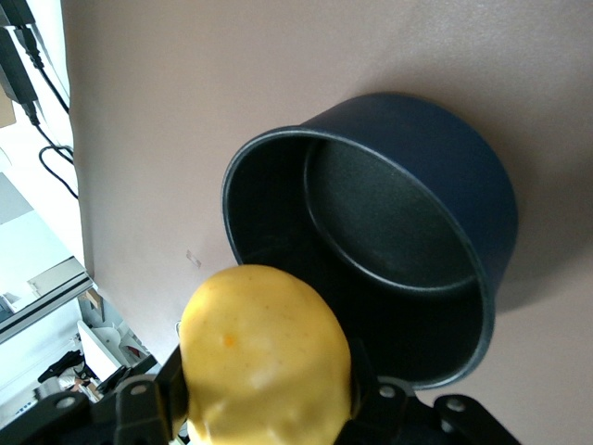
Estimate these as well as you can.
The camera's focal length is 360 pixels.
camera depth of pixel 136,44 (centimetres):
35.1
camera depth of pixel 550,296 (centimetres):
21.7
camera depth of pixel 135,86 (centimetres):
38.8
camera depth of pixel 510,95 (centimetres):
17.8
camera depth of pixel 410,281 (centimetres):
27.6
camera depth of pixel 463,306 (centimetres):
23.9
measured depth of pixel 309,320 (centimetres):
12.8
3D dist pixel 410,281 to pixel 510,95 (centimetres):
14.8
